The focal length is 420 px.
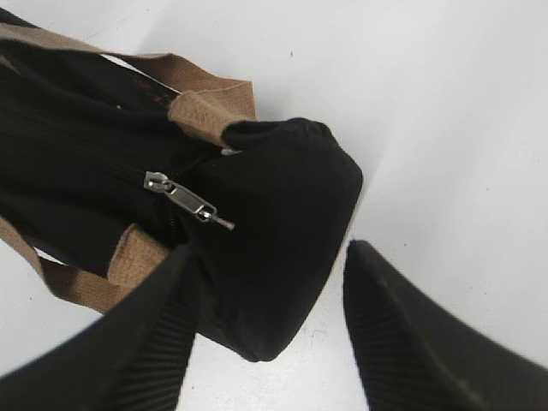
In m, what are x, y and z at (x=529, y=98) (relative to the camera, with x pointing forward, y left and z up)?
(0.323, -0.193, 0.070)

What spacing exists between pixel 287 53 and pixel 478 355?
12.73 inches

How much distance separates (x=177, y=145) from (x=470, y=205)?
23.9 centimetres

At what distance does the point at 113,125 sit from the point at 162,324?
117 millimetres

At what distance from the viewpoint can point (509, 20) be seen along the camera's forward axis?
1.093 ft

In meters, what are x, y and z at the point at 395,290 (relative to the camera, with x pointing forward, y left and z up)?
(0.091, -0.026, -0.022)

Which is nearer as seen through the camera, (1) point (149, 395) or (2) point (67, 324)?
(1) point (149, 395)

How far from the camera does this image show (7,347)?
1.204 feet

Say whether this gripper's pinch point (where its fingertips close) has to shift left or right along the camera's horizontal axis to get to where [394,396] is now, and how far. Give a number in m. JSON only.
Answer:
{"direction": "right", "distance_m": 0.024}

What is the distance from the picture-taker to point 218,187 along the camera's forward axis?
18.0 cm

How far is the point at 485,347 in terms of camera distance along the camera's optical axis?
7.1 cm

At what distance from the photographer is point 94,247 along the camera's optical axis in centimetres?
17.5

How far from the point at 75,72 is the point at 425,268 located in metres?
0.267

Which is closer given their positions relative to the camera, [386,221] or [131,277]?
[131,277]

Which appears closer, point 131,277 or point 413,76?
point 131,277

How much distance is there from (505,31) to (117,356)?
0.367 metres

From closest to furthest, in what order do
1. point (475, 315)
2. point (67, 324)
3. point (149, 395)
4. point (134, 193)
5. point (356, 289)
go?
point (149, 395) < point (356, 289) < point (134, 193) < point (475, 315) < point (67, 324)

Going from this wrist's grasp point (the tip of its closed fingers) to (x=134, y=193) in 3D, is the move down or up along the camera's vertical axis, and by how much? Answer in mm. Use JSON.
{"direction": "up", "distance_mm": 24}

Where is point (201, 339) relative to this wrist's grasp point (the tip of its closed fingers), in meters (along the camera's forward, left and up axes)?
(0.221, 0.059, -0.096)

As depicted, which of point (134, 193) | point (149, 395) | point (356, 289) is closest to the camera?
point (149, 395)

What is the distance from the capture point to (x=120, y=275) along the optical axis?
171 mm

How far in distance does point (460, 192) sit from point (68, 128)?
272 millimetres

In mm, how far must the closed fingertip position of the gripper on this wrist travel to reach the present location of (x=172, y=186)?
68

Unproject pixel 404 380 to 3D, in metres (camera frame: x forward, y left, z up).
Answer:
(0.076, -0.023, -0.034)

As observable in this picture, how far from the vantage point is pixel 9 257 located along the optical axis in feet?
1.233

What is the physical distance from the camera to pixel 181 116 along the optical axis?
0.175 metres

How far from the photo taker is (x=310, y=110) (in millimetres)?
349
